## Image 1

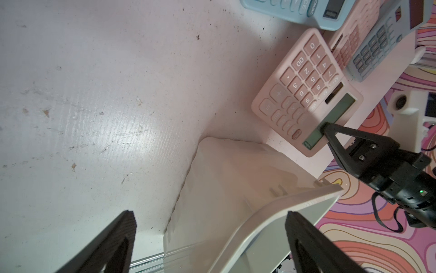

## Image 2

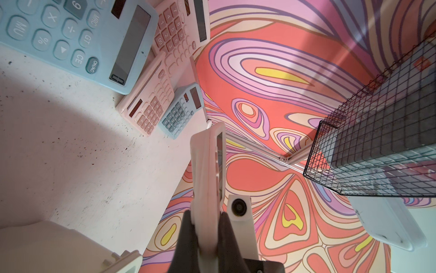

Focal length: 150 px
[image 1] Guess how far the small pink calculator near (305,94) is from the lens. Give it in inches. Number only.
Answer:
8.8
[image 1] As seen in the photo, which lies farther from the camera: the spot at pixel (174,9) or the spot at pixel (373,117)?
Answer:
spot at pixel (373,117)
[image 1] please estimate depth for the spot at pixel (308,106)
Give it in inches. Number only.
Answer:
9.1
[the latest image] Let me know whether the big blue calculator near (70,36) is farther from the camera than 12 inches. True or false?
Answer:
False.
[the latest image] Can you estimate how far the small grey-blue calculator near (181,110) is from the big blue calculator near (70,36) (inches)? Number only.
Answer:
10.7
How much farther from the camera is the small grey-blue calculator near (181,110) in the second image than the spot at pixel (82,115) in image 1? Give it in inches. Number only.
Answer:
10.6
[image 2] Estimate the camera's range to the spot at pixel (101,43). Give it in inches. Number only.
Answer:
7.0
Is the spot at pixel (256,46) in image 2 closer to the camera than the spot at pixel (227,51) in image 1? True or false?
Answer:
False.
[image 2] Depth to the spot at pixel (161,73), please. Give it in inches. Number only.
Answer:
11.2
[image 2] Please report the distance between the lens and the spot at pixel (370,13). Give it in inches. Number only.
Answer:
8.9
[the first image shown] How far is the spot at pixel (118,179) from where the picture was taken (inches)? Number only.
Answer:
8.1
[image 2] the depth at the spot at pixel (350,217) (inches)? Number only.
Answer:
26.8
